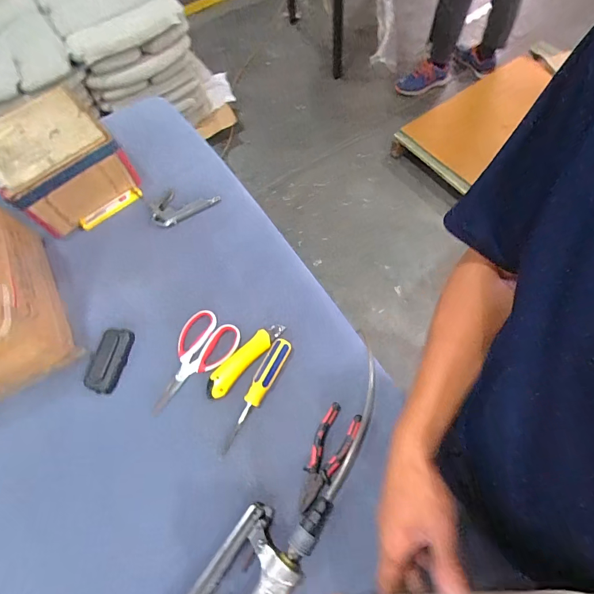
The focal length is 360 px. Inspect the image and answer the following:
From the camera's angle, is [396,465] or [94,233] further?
[94,233]

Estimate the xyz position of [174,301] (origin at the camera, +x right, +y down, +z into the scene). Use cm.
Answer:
(-21.8, 0.8, 63.9)

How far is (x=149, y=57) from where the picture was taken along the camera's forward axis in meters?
1.390

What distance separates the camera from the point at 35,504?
1.776 feet

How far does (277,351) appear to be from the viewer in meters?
0.588

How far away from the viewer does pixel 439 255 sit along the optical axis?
1457mm

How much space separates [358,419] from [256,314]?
0.795 feet

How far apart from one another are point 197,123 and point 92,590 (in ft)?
6.104

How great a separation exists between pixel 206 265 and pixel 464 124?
4.764 feet

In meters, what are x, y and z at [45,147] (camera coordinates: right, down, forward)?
(-0.457, -0.271, 0.653)

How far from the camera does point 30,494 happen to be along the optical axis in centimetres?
54.8

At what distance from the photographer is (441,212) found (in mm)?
1563

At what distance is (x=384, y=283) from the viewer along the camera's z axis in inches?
58.28

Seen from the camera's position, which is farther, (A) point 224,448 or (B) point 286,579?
(A) point 224,448

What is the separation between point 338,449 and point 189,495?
0.763 ft

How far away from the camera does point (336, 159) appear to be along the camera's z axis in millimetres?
1768

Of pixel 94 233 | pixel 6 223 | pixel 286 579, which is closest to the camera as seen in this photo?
pixel 286 579

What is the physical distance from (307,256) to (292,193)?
13.46 inches

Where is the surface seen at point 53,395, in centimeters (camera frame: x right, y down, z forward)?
(-40.1, 16.2, 59.3)

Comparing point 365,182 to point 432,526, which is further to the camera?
point 365,182

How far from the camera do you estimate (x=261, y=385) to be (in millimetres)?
564

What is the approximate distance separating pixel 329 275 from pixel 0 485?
47.06 inches

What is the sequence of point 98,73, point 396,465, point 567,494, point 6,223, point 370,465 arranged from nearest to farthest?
point 567,494 < point 396,465 < point 370,465 < point 6,223 < point 98,73
